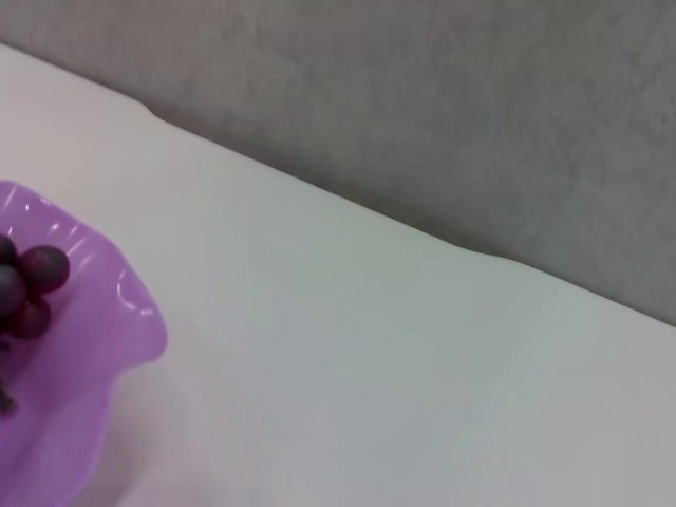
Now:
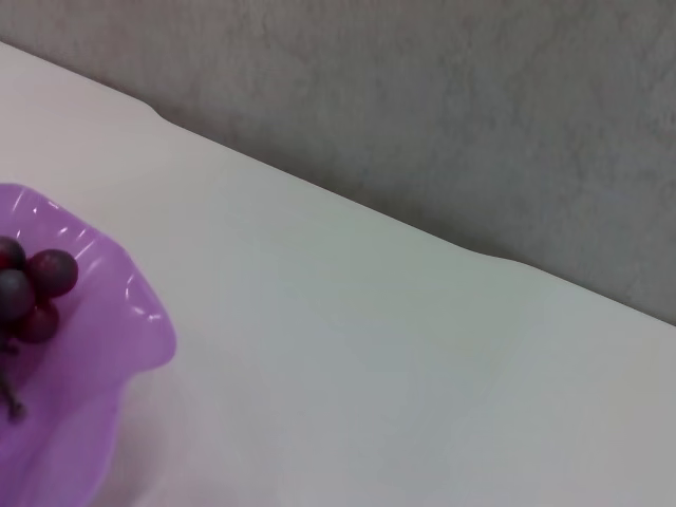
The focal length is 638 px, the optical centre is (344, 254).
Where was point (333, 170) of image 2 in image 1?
[327, 170]
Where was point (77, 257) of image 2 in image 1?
[69, 253]
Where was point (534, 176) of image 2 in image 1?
[527, 176]
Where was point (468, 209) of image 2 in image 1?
[461, 209]
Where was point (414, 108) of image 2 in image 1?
[407, 108]
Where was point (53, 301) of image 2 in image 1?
[44, 297]
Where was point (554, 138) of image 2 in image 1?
[546, 138]
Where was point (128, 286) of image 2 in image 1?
[119, 282]
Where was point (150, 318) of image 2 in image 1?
[142, 313]
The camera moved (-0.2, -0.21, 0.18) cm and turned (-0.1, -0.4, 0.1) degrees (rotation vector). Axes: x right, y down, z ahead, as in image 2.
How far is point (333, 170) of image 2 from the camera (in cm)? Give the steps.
Same point in image 1: (327, 170)
Lens distortion: small
With the camera's turn undone = (327, 170) rotated by (0.1, 0.4, -0.1) degrees = (331, 169)
Parallax in x = 331 − 333 = -2 px, too small to triangulate
Depth ≈ 59.6 cm
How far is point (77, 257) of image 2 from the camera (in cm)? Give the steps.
Same point in image 1: (69, 253)
Lens distortion: small
With the camera's turn undone = (69, 253) rotated by (0.1, 0.4, -0.1) degrees = (74, 252)
Parallax in y = 252 − 257 = -5 px, too small to triangulate
Depth ≈ 26.4 cm
